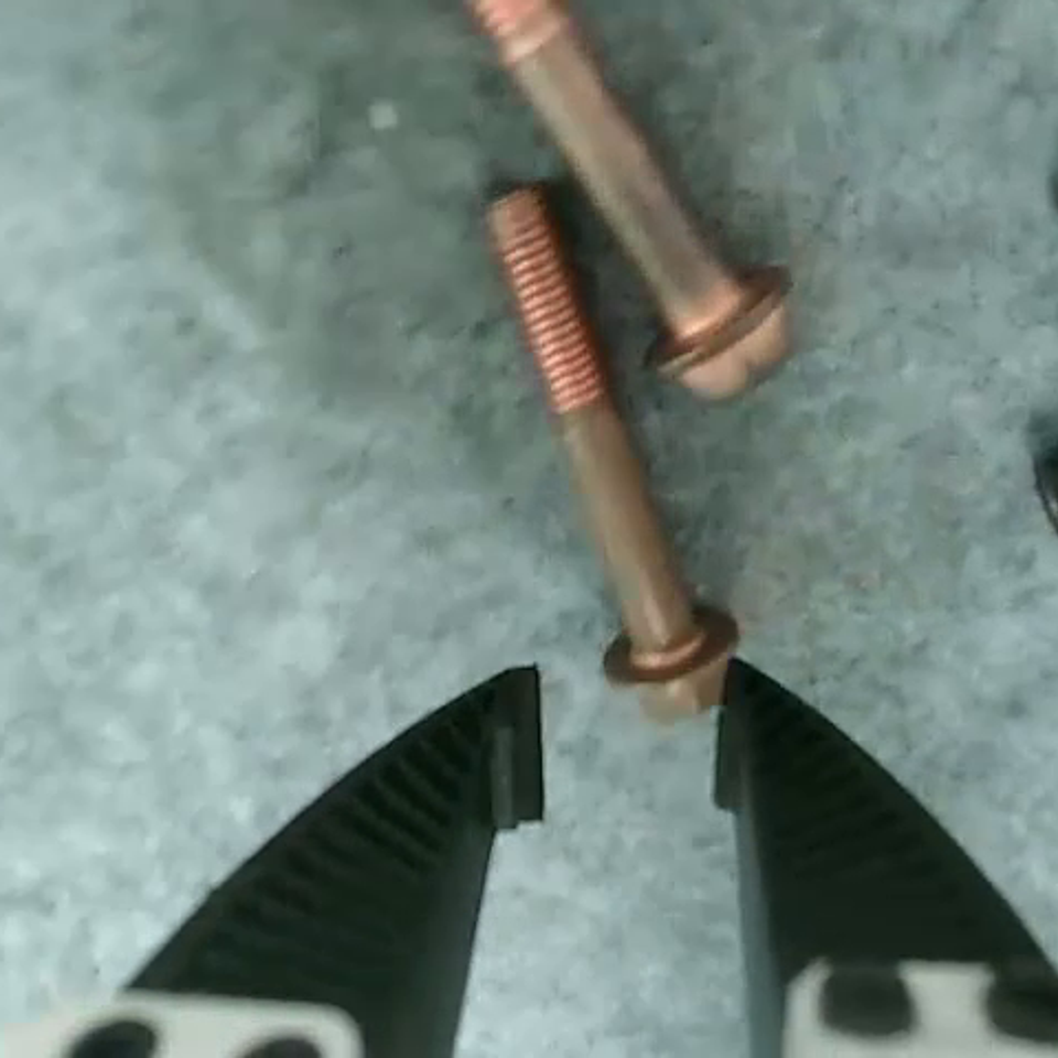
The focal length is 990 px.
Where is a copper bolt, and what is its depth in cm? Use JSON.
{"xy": [675, 644], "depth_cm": 14.0}
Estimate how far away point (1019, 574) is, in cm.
15.2
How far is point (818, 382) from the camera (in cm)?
13.8
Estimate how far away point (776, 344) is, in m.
0.120
